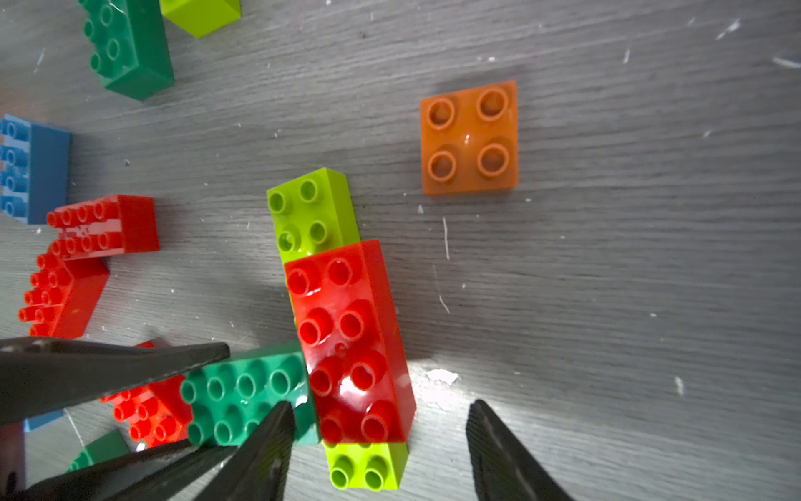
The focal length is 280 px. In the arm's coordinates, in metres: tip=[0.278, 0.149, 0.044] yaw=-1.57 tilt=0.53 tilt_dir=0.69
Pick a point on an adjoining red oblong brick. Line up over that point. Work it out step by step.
Adjoining red oblong brick: pixel (347, 329)
Where the gripper would land: (388, 410)
Error right in the picture ~ -0.015 m
Error up in the picture ~ 0.025 m
Picture right, in the arm's axes = (cos(yaw), sin(yaw)) = (cos(-1.57), sin(-1.57)) = (0.001, -1.000)
Picture up, in the arm's axes = (-sin(yaw), cos(yaw)) = (1.000, 0.001)
Move = error right * picture right + error up * picture up = -0.015 * (0.001, -1.000) + 0.025 * (1.000, 0.001) = (0.025, 0.015) m
Target = tip + move = (0.278, 0.149) + (0.025, 0.015) = (0.303, 0.164) m
Distance to move = sqrt(0.025**2 + 0.015**2) = 0.029 m
Lined up before moving (within 0.02 m)? 0.029 >= 0.02, so no
